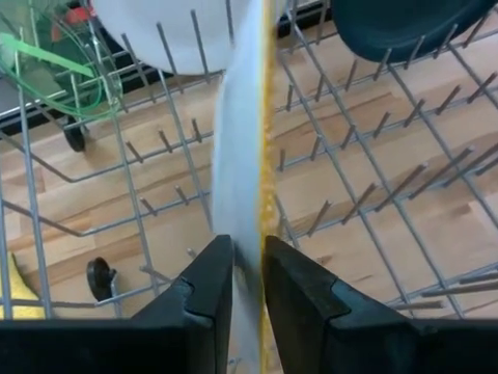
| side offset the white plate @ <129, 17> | 94 millimeters left |
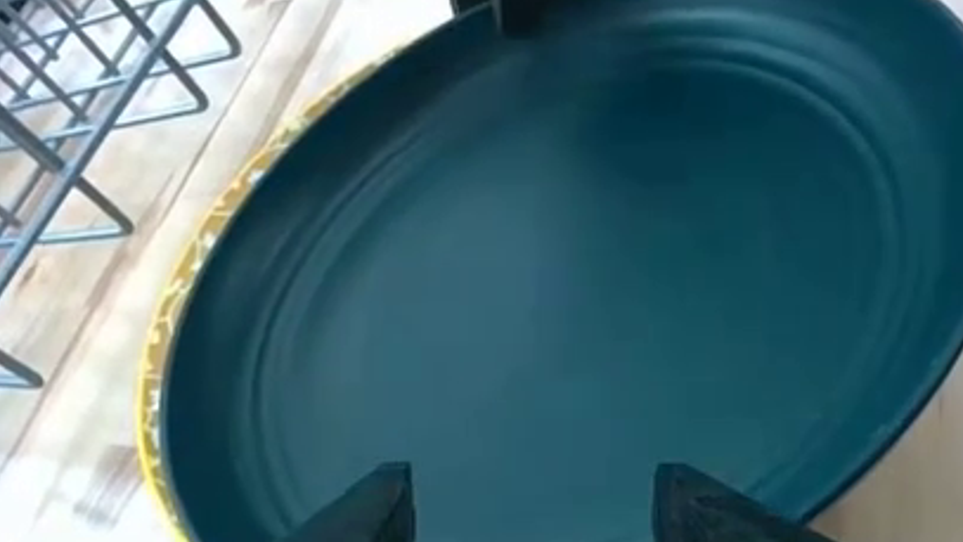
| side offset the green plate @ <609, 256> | 27 millimeters right |
